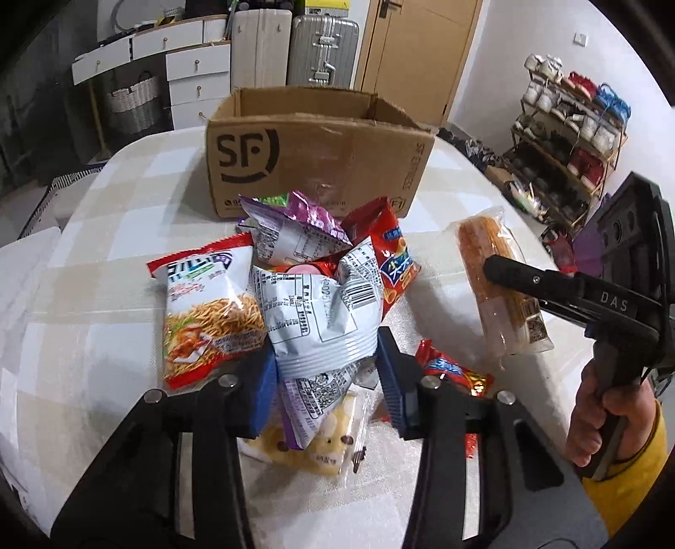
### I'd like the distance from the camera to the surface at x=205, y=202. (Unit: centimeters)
About 29.8 cm from the camera.

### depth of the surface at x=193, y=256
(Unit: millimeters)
The surface at x=193, y=256 sits about 175 mm away.

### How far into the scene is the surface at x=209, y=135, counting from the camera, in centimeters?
It's about 19.8 cm away.

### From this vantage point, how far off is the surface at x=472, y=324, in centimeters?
Maybe 23.8 cm.

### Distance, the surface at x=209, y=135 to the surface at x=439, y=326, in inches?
The distance is about 11.2 in.

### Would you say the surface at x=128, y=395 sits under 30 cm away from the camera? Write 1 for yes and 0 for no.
1

